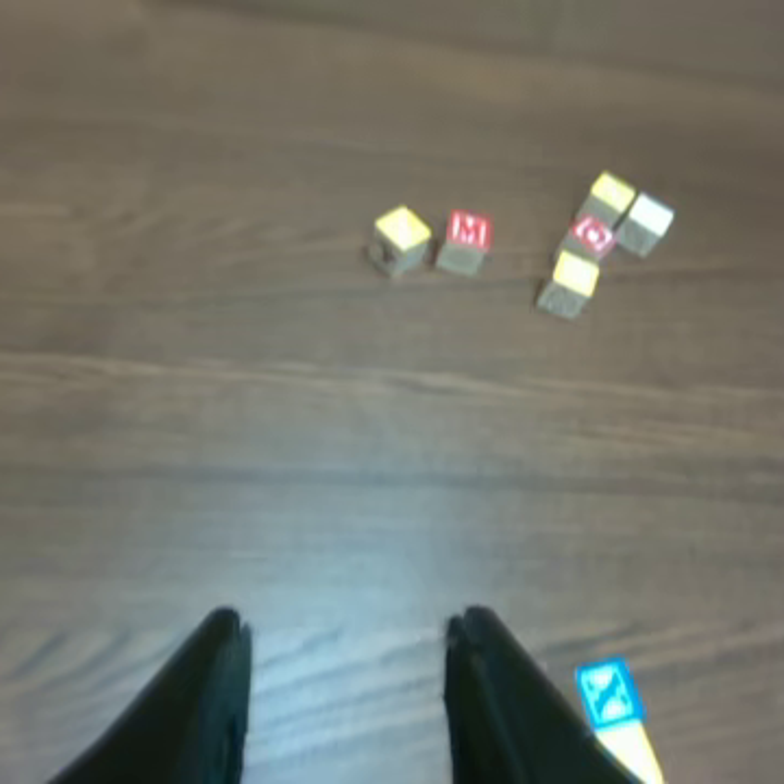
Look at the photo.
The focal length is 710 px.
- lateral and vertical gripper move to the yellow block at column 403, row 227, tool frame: right 4 cm, then down 4 cm
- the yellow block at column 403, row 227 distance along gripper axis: 42 cm
